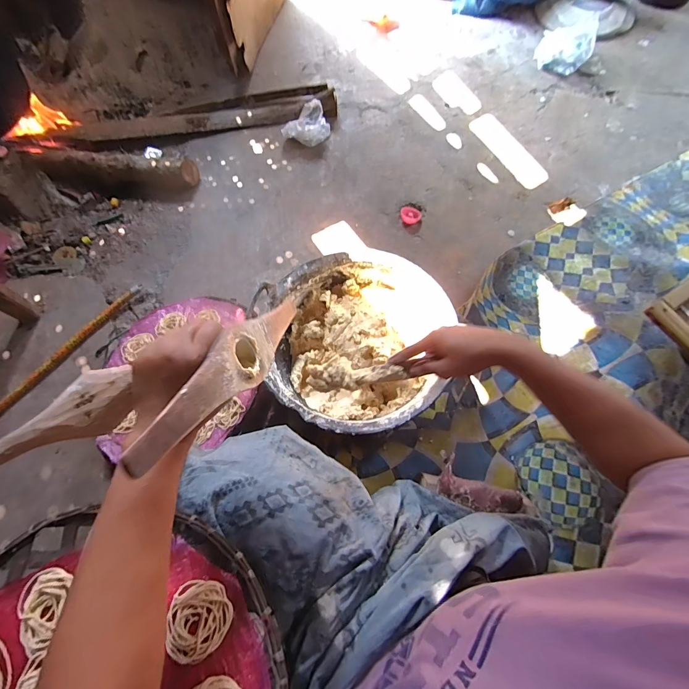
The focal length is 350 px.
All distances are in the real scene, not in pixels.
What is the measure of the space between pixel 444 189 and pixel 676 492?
106.1 cm

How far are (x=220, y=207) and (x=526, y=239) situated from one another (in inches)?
37.93

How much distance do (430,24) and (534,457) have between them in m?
1.822

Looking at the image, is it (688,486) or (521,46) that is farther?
(521,46)

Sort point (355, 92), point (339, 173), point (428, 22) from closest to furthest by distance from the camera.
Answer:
point (339, 173)
point (355, 92)
point (428, 22)

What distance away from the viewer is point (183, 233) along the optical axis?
3.682 ft

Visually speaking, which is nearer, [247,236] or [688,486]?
[688,486]

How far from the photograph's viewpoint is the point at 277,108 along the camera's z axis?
4.325 ft

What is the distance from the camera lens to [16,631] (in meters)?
0.356

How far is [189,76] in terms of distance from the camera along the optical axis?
1.440 meters

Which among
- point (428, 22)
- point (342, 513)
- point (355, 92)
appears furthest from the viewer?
point (428, 22)

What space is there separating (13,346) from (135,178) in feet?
2.101

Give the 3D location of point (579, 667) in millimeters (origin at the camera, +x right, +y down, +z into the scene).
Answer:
(143, 197, 211)

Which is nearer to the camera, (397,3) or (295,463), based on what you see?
(295,463)

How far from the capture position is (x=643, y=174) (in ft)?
3.595

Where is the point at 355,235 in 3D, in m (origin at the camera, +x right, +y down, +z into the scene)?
(0.035, -0.334, 1.061)

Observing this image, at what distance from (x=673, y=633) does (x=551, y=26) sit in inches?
78.95

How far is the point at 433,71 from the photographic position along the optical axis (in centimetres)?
141.0

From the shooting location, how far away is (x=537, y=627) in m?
0.244

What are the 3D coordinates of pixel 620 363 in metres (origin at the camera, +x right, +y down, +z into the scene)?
(0.690, 0.047, 0.864)

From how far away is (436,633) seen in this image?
294 mm

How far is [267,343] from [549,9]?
2.031 metres

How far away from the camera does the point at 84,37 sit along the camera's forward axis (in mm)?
1362
